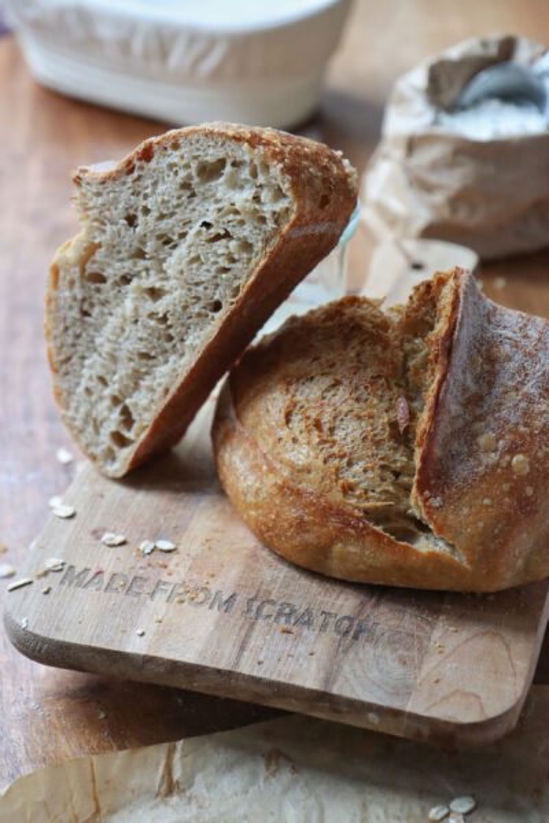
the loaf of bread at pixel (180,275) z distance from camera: 74.8 cm
